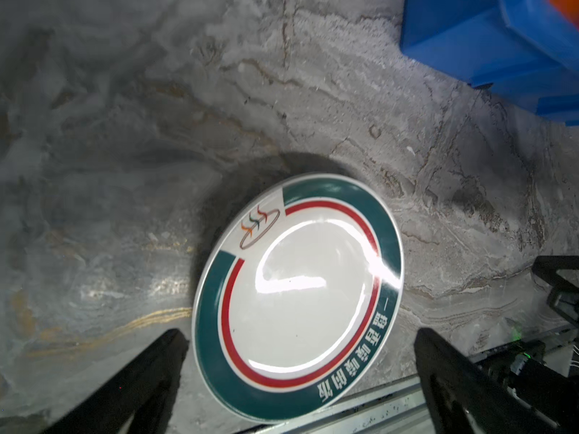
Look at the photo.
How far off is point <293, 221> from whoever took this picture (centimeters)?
~18.1 cm
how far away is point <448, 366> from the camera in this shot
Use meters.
~0.068 m
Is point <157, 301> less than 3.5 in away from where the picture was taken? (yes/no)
No
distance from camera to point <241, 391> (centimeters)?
~17.9 cm
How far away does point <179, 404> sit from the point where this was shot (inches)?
~7.3 in
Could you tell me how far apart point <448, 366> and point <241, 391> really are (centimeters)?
~15.5 cm
